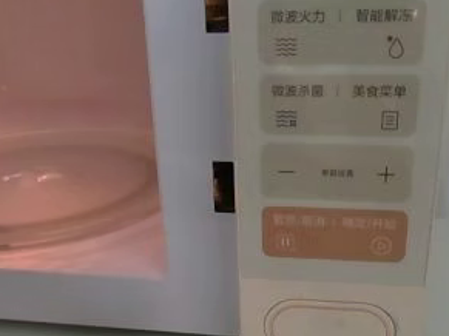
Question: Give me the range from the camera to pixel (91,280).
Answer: 304 millimeters

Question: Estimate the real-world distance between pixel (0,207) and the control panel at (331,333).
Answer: 236 millimeters

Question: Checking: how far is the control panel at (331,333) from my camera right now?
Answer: 261 millimeters

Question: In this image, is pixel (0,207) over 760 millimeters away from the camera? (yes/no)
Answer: No

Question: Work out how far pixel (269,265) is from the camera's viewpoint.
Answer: 256 millimeters

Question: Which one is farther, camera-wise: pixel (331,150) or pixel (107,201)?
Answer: Pixel (107,201)

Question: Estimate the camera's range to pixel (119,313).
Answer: 306 millimeters

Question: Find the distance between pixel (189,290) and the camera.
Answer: 282 millimeters

